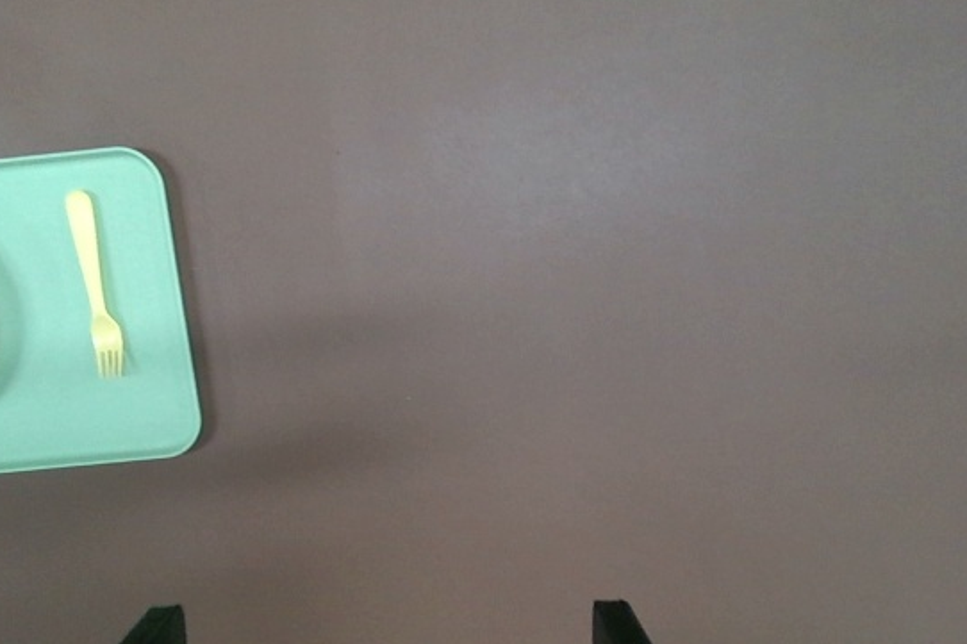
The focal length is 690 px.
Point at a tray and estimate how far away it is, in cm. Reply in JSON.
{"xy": [41, 411], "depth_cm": 60.7}
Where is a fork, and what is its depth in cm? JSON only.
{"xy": [81, 211], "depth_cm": 57.1}
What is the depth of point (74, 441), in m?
0.612
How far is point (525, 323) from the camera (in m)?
0.595
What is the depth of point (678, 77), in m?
0.556
